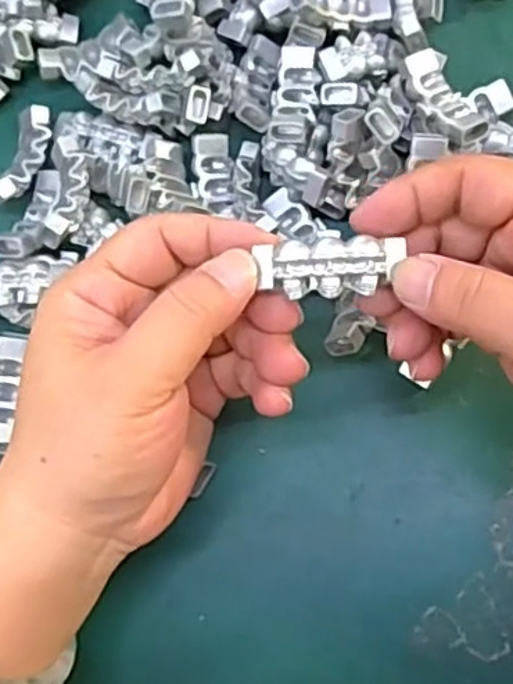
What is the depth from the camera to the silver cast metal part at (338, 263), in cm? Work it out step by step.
Opposite edges: (254, 262), (407, 255)
Physical size across the view ~ 4.8 cm
Size in the image = sqrt((407 - 254)**2 + (262 - 255)**2) = 153 px
Focal length ~ 780 px
Depth = focal length * physical size / size in the image = 780 * 4.8 / 153 = 24.5 cm
